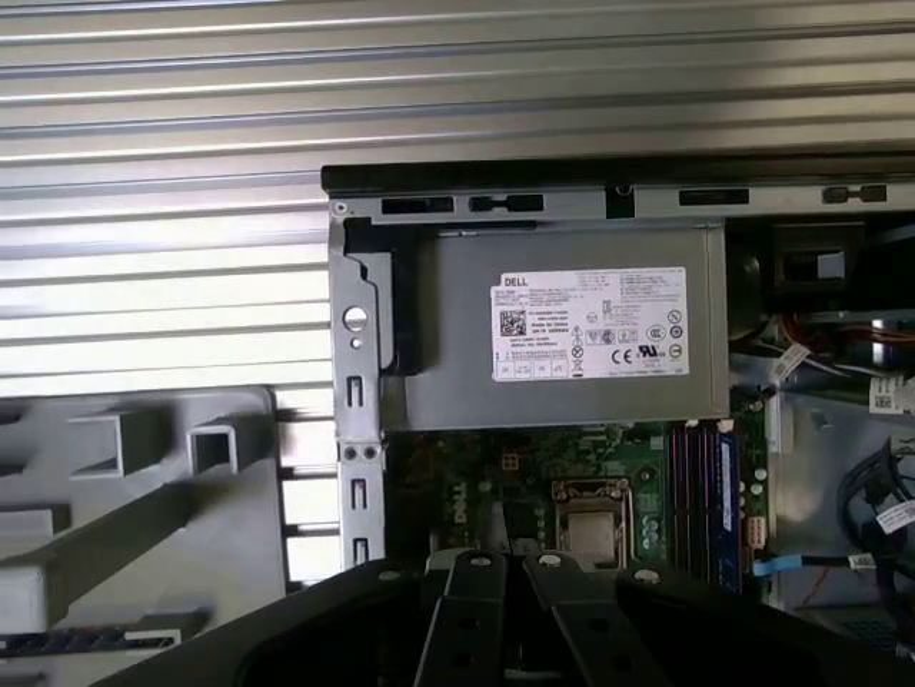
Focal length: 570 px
Would an on-camera flash light the power supply more strongly than the processor socket?

yes

In a depth image where larger numbers mean farther from the camera, which would have the larger value, the power supply or the processor socket?

the processor socket

